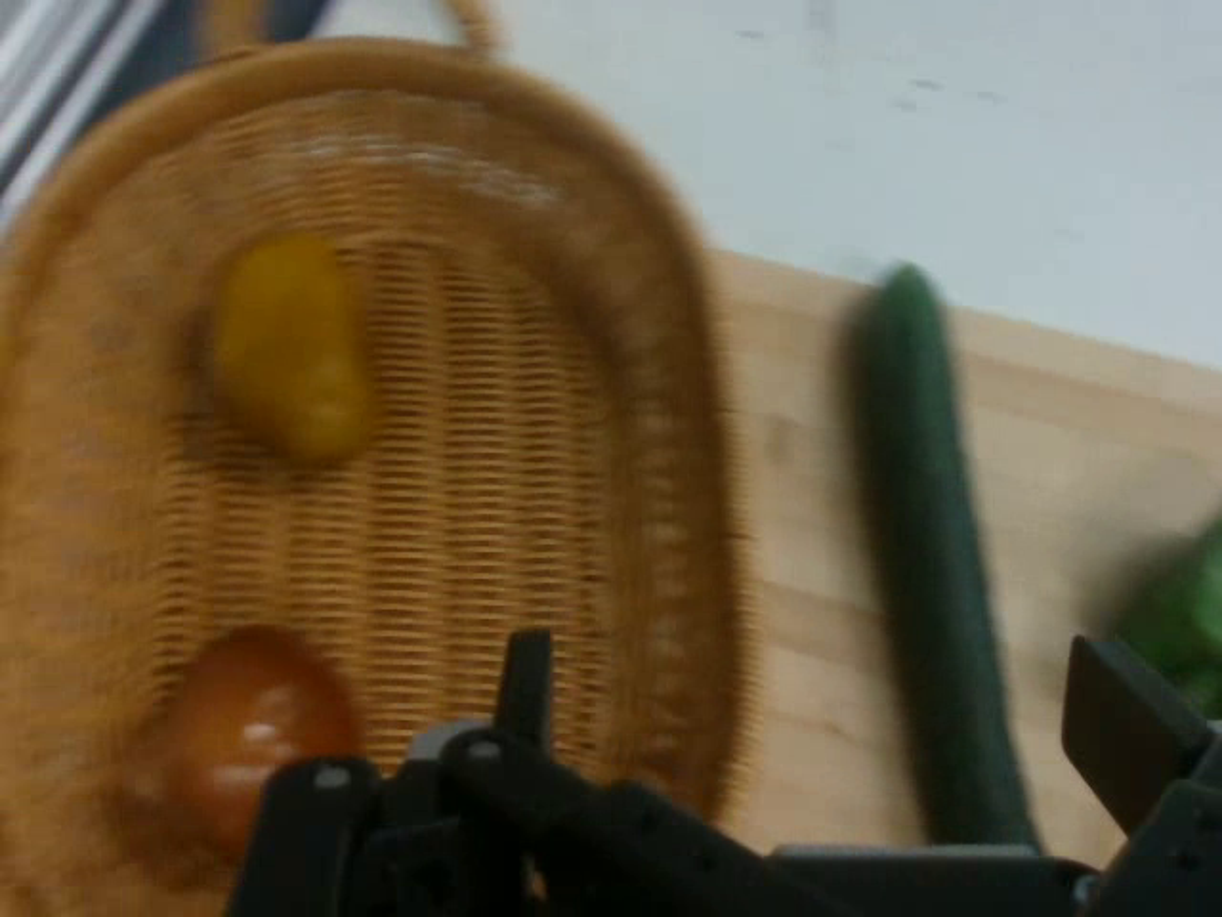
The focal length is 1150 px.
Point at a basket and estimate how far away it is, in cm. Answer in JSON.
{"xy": [541, 486], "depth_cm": 45.6}
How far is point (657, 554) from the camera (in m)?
0.441
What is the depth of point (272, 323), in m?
0.417
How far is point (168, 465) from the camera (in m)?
0.450
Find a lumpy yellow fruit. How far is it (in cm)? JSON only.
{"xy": [291, 358], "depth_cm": 41.3}
